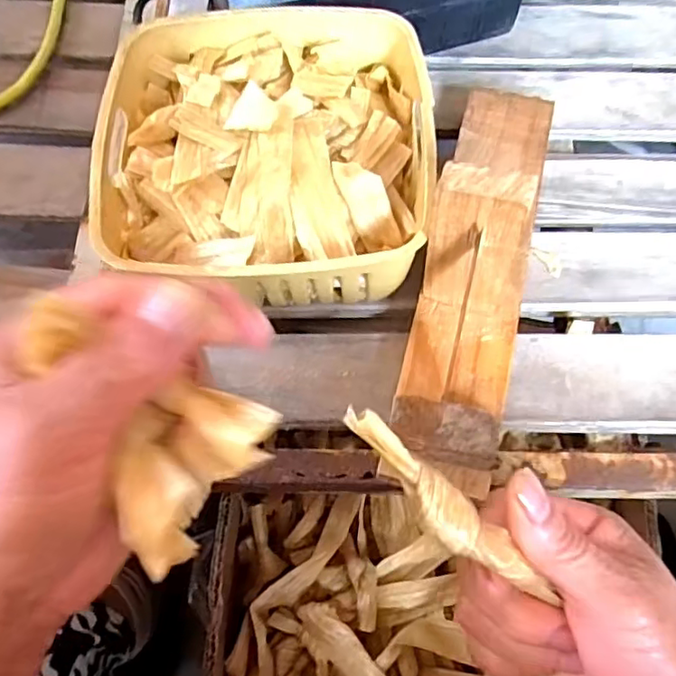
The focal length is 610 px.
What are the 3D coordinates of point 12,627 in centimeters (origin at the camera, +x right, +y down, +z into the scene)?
(-9.8, 8.7, 18.4)

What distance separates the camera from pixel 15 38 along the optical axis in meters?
0.479

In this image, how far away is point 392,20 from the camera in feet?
1.244

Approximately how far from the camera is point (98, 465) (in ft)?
0.570

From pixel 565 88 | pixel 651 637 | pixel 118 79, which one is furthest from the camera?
pixel 565 88

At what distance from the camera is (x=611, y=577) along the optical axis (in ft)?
0.683

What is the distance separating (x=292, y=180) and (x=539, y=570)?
23.0cm

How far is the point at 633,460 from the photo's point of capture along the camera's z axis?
347 mm

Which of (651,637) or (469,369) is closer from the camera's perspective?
(651,637)

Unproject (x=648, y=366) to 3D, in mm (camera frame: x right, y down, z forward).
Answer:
(186, 17, 367)

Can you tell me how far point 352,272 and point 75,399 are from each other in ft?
0.616

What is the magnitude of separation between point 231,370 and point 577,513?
213mm

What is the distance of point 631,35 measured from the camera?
48.1cm

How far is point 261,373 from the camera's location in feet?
1.221

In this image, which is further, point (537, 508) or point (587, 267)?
point (587, 267)

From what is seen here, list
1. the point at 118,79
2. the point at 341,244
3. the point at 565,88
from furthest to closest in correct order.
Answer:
the point at 565,88 > the point at 118,79 > the point at 341,244

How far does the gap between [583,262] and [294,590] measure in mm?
298

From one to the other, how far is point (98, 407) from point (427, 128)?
0.244 m

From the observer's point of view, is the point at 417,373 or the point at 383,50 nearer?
the point at 417,373

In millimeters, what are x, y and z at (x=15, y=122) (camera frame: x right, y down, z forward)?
(-237, -158, 450)

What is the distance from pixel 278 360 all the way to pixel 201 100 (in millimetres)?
159

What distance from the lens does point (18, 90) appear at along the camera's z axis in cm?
45.1

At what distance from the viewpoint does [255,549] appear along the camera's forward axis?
0.459 meters
